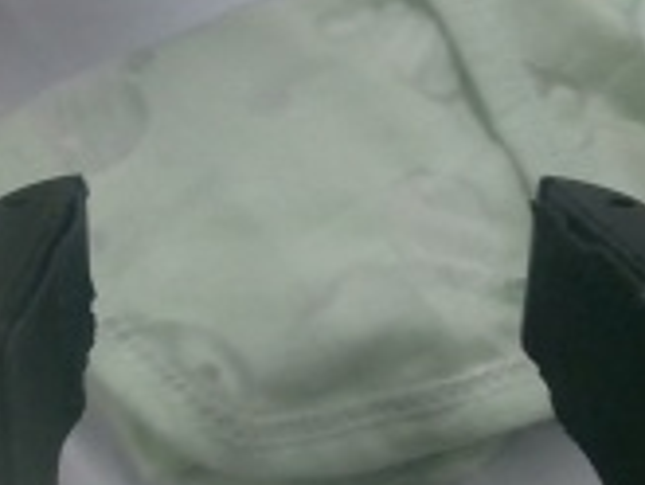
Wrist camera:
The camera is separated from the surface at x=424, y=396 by 5.6 in.
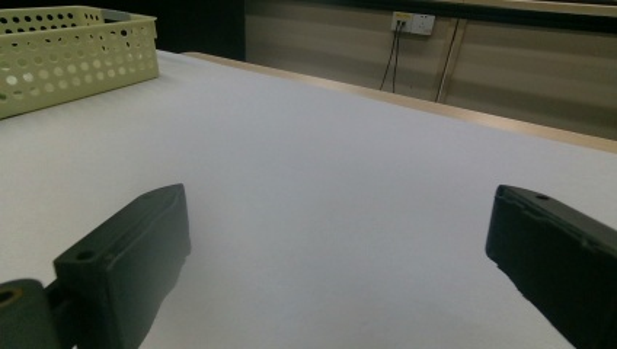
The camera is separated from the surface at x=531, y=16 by 34.6 in.
